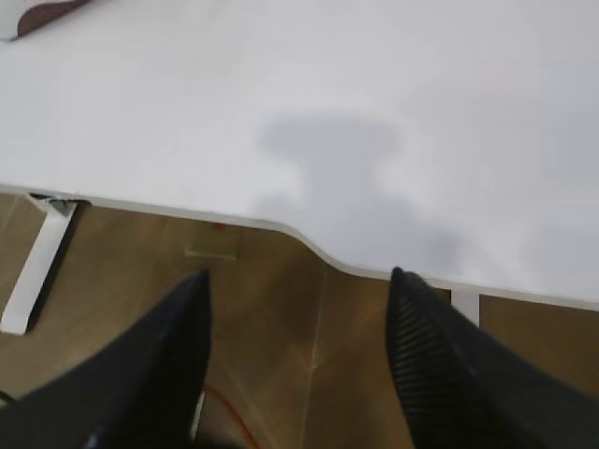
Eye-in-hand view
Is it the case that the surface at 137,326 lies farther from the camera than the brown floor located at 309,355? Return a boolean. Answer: False
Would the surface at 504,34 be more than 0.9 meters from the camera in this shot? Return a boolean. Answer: False
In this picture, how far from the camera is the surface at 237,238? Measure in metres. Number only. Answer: 1.270
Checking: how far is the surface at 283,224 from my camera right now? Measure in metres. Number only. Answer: 0.330
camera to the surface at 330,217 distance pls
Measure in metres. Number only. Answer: 0.331
